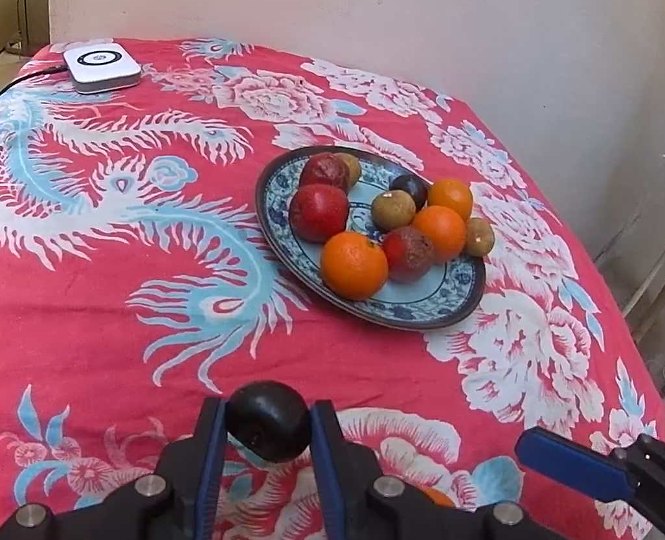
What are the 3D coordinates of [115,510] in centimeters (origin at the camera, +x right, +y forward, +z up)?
(-4.1, 5.9, -4.7)

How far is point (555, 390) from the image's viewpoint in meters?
0.22

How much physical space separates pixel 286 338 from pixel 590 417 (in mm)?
217

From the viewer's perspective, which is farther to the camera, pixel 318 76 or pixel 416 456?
pixel 318 76

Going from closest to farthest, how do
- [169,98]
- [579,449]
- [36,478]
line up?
[36,478], [579,449], [169,98]

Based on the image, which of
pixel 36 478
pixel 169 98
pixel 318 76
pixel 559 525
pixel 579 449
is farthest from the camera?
pixel 318 76

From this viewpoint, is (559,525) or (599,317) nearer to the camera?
(559,525)

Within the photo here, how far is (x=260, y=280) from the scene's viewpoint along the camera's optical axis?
195mm

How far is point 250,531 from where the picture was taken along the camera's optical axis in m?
0.12

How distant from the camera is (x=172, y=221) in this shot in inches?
7.88

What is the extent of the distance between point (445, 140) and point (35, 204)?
383 mm

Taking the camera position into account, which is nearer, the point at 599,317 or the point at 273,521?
the point at 273,521

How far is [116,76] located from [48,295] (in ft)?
0.72

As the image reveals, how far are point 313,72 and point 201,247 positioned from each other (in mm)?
304

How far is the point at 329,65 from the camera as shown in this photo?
1.455 feet

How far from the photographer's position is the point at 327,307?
19.7 centimetres

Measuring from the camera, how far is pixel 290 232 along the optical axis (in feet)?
0.71

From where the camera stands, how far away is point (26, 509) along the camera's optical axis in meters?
0.05

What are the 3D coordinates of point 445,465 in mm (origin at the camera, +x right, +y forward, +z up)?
(55, 162, -87)

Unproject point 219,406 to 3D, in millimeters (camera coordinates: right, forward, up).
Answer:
(-32, 107, -39)

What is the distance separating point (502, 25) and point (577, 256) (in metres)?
0.34

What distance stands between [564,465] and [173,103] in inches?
13.41

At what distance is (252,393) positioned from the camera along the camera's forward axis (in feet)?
0.36
